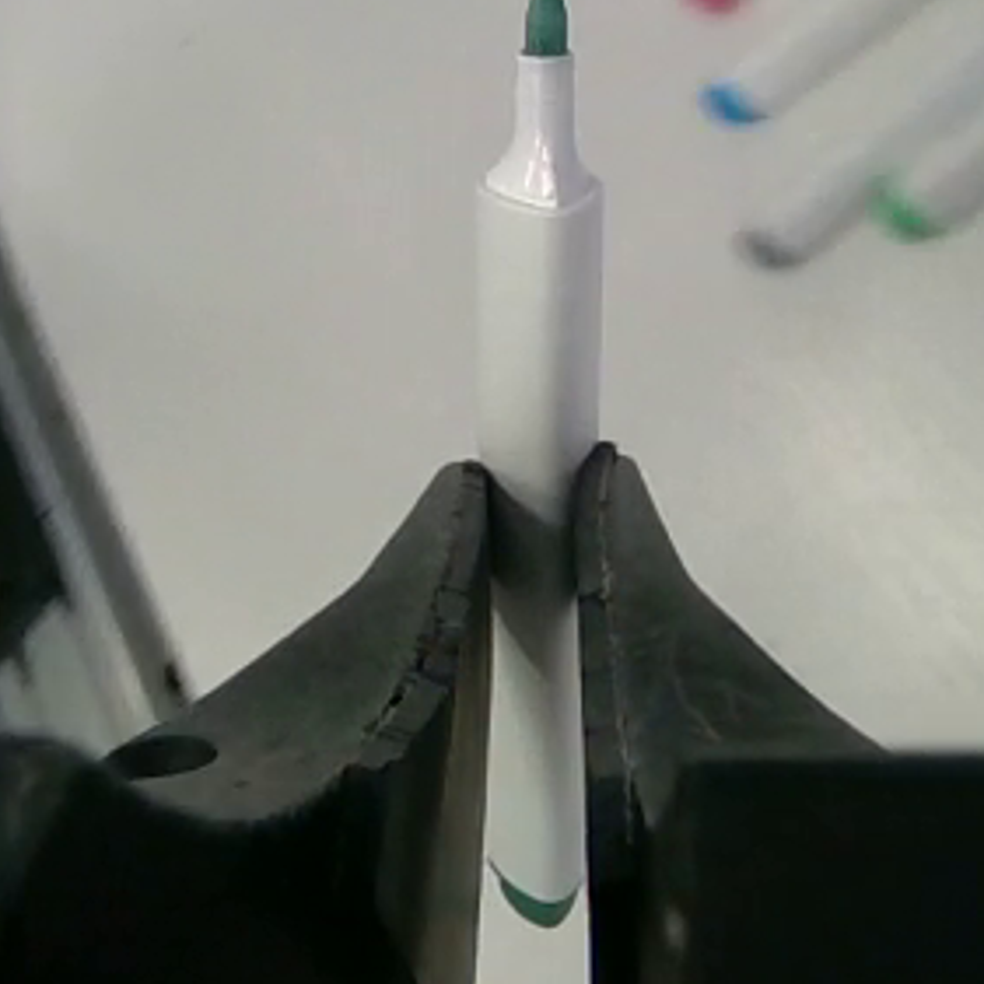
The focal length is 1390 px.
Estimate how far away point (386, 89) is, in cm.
35.4
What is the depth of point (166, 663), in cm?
38.0
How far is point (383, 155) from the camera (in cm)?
35.1
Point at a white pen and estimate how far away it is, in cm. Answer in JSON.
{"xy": [534, 197], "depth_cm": 12.6}
